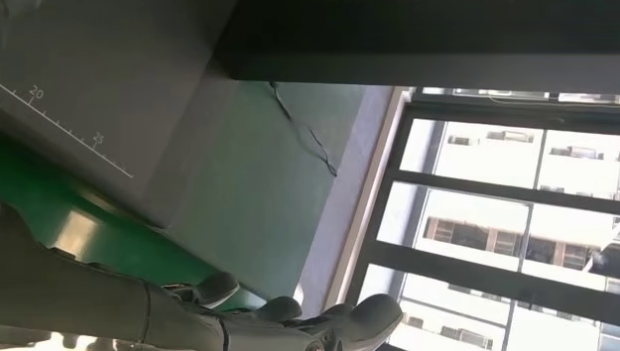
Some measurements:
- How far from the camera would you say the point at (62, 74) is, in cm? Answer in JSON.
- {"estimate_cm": 26.5}
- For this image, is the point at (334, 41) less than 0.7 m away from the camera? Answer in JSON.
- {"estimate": true}
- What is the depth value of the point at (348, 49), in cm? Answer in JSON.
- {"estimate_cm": 32.3}
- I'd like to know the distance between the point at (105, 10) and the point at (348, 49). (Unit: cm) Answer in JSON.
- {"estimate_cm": 16.6}
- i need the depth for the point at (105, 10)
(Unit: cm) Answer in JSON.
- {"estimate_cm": 28.4}
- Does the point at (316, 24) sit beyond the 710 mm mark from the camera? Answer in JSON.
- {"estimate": false}
